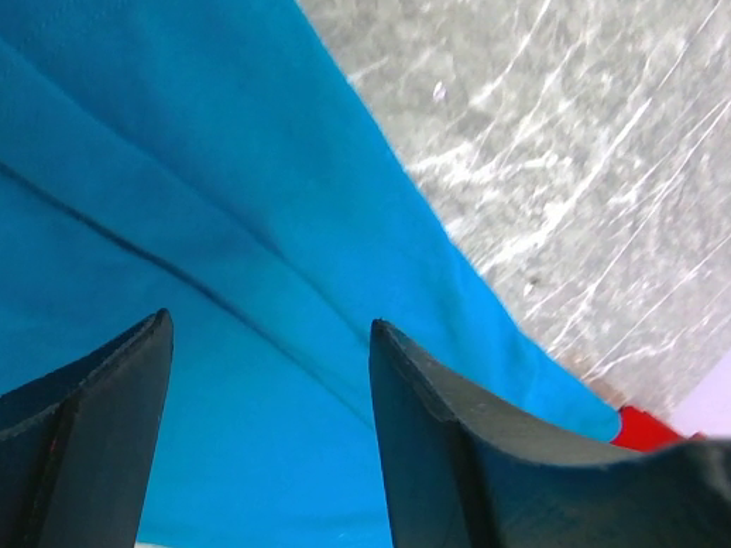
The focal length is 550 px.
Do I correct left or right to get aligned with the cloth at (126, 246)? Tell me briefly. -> left
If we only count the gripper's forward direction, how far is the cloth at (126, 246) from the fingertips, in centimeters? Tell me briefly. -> Approx. 3.7 cm.
